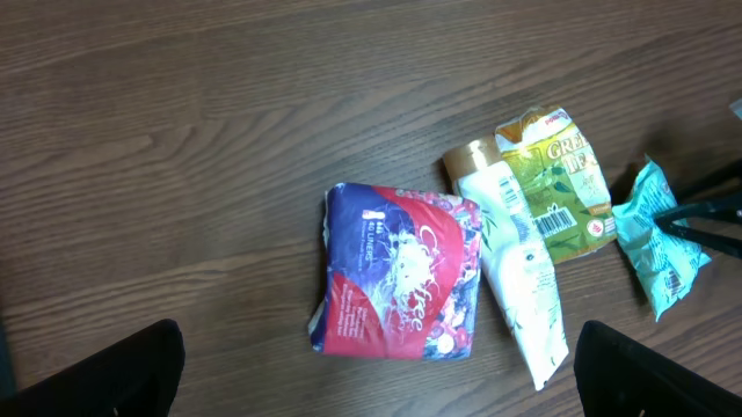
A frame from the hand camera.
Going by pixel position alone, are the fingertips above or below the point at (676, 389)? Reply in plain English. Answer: The fingertips appear above the point at (676, 389) in the photo.
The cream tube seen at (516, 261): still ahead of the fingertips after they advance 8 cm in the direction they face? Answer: Yes.
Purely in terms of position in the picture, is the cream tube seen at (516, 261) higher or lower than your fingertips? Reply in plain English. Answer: The cream tube seen at (516, 261) is higher in the picture.
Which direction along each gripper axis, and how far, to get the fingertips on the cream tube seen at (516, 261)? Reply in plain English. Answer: Measured from the fingertips in the gripper's own frame, the cream tube seen at (516, 261) lies 12.0 cm right, 10.4 cm down and 19.2 cm forward.
